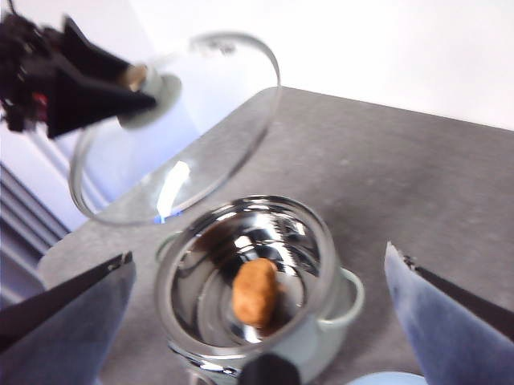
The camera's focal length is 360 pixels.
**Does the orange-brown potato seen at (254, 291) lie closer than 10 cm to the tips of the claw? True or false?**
false

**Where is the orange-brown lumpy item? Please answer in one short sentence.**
It is inside the shiny metal pot.

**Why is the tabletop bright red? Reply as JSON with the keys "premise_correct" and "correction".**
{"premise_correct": false, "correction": "The tabletop is grey, not bright red."}

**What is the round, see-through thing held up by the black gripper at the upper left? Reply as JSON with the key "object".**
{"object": "glass lid"}

